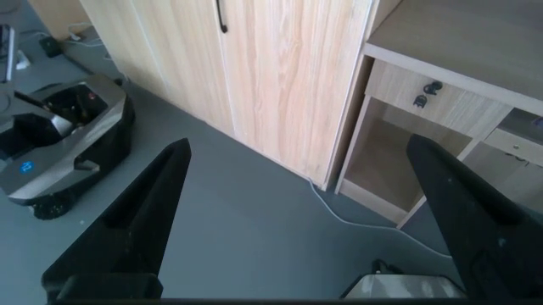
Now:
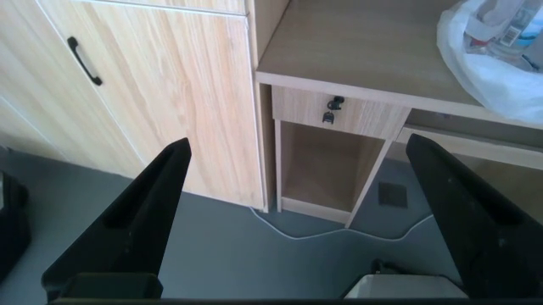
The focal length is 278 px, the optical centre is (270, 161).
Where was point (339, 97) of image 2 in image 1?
[438, 83]
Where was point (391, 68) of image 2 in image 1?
[502, 65]
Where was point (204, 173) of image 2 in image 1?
[282, 133]
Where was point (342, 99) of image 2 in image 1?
[440, 85]
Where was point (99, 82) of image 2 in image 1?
[225, 30]
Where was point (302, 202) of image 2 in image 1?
[361, 189]
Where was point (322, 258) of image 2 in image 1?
[366, 247]
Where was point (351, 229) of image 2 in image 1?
[403, 231]
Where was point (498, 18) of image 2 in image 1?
out of view
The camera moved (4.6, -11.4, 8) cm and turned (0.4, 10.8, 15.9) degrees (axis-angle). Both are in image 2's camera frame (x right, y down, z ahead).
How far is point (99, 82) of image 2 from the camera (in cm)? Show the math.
Match in image 1: (225, 30)
Lens distortion: small
Without the rotation = (225, 30) rotated by (-0.4, -10.8, -15.9) degrees = (133, 50)
Parallax in x = 133 - 99 = 34 px
Pixels from centre = 133 - 270 = -137 px
Depth = (focal length · move right - pixels from centre · move ahead) / parallax = (278 · 4.6 - (-137) · 8) / 34 = (1278.8 - (-1096)) / 34 = 2374.8 / 34 = 69.8 cm
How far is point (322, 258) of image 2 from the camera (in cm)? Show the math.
Match in image 1: (366, 247)
Lens distortion: small
Without the rotation = (366, 247) rotated by (-0.4, -10.8, -15.9) degrees = (330, 223)
Parallax in y = 223 - 258 = -35 px
Pixels from centre = 223 - 161 = 62 px
Depth = (focal length · move down - pixels from centre · move ahead) / parallax = (278 · (-11.4) - 62 · 8) / (-35) = (-3169.2 - 496) / (-35) = -3665.2 / (-35) = 104.7 cm
